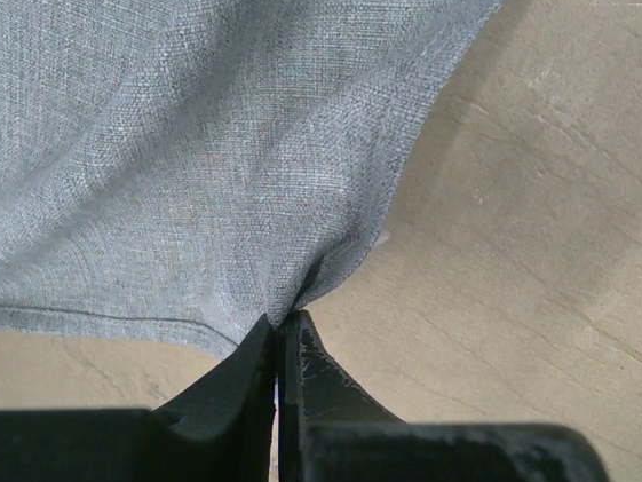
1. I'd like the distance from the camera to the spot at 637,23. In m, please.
0.126 m.
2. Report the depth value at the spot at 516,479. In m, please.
0.032 m.
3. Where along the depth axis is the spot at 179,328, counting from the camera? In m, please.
0.204 m.
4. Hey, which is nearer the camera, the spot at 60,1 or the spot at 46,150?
The spot at 60,1.
